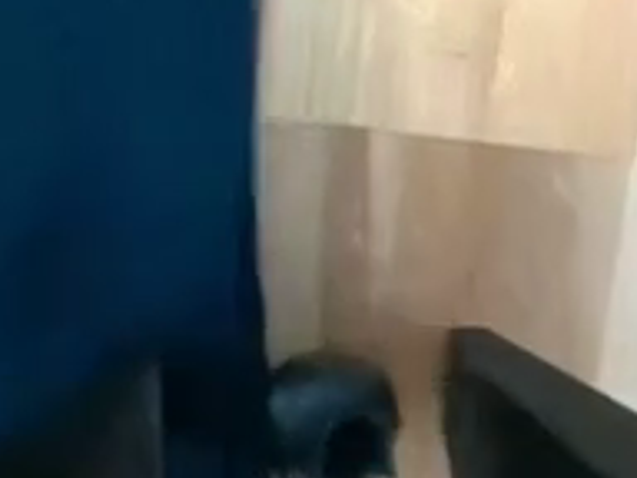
- Along the viewing direction, how far away is the tiny dark cherry at (326, 426)? Tell me briefly.
- About 0.106 metres from the camera.
- Quick sanity check: the surface at (223, 207) more than 0.2 metres out from the camera? Write 1 for yes and 0 for no.
- 0
- The surface at (625, 366) — depth? Tell me briefly.
- 0.115 metres or so.
- Next, the distance between the surface at (240, 177) and the tiny dark cherry at (326, 426). Tell me briefly.
- Approximately 0.026 metres.
- Depth of the surface at (240, 177) from the viewer? Tell me briefly.
- Approximately 0.104 metres.
- Compute the norm of the vector from the surface at (459, 326) to the surface at (572, 34). Tell me briefly.
- Looks like 0.031 metres.
- Say how far the surface at (223, 207) is from the surface at (68, 184). Tell me briefly.
- They're about 0.015 metres apart.
- For this image, determine the depth of the surface at (459, 326). Tell me briefly.
- It's roughly 0.113 metres from the lens.
